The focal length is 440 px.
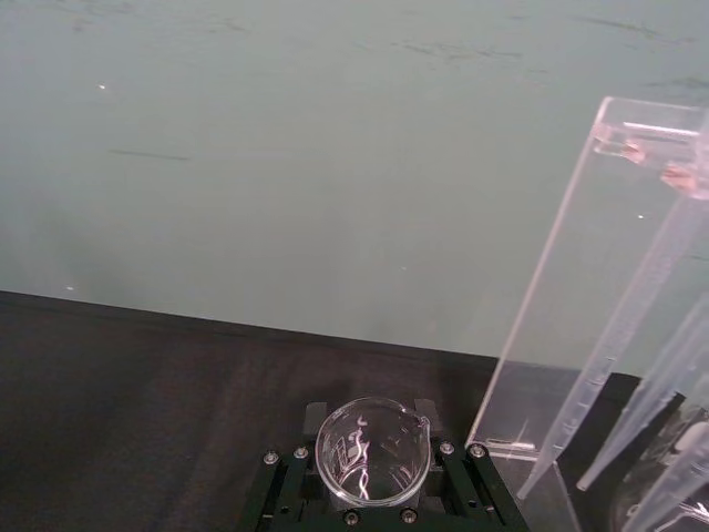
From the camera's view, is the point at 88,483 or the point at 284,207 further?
the point at 284,207

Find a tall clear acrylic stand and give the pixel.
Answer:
(594, 298)

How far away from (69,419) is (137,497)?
0.208 feet

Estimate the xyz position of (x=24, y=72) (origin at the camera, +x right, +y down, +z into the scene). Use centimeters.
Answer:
(-44.0, -26.2, 58.1)

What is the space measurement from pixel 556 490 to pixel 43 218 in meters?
0.804

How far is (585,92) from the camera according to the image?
20.99 inches

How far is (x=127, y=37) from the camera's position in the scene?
547 millimetres

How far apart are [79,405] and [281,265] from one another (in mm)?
496

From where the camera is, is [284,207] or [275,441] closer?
[275,441]

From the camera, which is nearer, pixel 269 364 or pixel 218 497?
pixel 218 497

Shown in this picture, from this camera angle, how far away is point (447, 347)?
0.812 m

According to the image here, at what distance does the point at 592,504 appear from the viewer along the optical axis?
0.229 metres

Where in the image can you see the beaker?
(371, 453)

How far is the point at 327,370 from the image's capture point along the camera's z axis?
0.283m

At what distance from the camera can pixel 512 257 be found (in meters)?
0.681

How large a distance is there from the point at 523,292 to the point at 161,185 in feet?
1.965

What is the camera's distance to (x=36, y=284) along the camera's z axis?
0.794 meters

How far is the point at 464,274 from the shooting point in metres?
0.709

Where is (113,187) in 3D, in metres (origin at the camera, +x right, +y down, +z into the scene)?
(-0.368, -0.122, 0.667)
